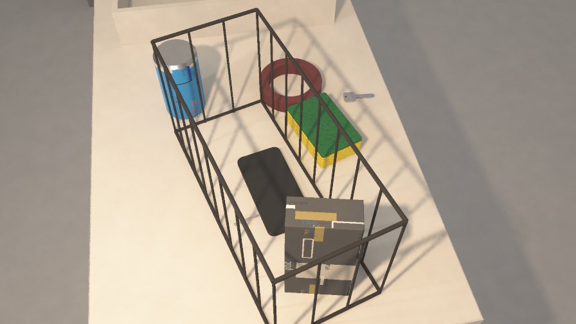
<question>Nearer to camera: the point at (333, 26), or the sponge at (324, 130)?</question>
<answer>the sponge at (324, 130)</answer>
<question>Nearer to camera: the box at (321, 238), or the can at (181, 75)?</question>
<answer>the box</answer>
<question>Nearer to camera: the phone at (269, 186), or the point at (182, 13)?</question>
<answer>the phone at (269, 186)</answer>
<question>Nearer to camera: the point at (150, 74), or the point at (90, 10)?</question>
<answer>the point at (150, 74)</answer>
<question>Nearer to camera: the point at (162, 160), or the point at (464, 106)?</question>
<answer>the point at (162, 160)</answer>
